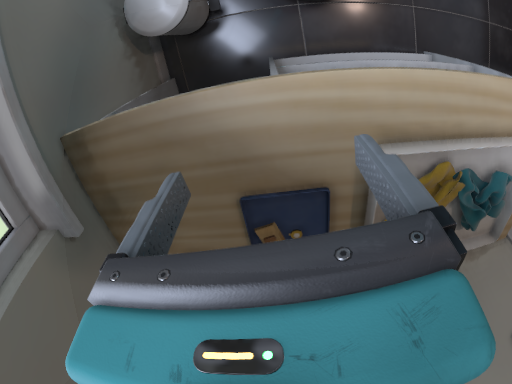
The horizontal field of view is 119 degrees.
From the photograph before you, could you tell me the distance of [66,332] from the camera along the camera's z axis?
383 mm

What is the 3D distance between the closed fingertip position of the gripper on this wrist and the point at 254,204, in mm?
379

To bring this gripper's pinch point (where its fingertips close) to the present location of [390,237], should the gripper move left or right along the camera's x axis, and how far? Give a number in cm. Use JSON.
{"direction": "right", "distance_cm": 2.8}

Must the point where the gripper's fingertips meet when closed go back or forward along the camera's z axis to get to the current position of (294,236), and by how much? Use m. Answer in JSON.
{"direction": "forward", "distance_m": 0.417}

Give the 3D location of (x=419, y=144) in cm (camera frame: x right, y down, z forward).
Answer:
(32.3, -9.4, 40.7)

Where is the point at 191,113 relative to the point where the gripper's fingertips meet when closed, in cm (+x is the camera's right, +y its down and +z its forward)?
(-12.3, -12.6, 26.8)

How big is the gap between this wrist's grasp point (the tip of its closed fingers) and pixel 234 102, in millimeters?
293

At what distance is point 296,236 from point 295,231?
0.016 meters

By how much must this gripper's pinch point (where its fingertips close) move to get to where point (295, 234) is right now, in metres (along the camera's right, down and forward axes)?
(0.085, 0.115, 0.413)

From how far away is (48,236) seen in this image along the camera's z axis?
1.386 feet

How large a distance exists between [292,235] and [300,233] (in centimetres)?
1.9

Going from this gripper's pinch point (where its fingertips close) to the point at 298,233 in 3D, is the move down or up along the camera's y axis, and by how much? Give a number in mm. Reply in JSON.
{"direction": "down", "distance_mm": 113}

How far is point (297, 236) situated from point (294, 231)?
0.017 metres

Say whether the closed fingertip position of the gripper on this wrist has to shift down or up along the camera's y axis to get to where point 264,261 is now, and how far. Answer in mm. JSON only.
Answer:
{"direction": "down", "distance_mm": 34}

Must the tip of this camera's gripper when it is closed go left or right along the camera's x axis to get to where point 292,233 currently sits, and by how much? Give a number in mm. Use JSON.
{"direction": "right", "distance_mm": 78}

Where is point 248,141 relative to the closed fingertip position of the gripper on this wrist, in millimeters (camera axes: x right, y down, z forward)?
(-21, -77, 297)

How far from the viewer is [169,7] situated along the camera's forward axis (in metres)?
0.613

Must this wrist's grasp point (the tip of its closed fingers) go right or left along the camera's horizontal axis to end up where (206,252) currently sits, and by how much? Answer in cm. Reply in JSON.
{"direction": "left", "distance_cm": 2.1}

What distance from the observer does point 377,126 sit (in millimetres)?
415

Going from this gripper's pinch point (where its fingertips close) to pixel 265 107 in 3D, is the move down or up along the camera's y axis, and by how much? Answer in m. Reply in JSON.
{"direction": "up", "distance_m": 0.130}
